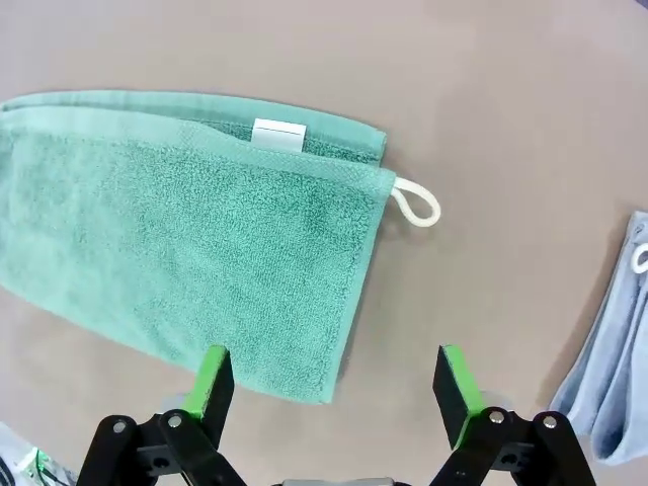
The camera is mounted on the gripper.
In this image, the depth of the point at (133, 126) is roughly 21 centimeters.
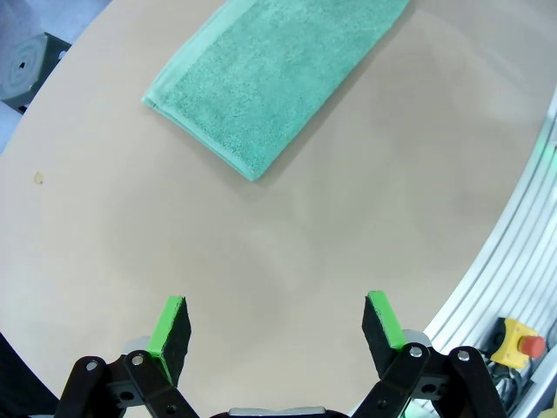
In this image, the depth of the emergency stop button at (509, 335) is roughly 40 centimeters.
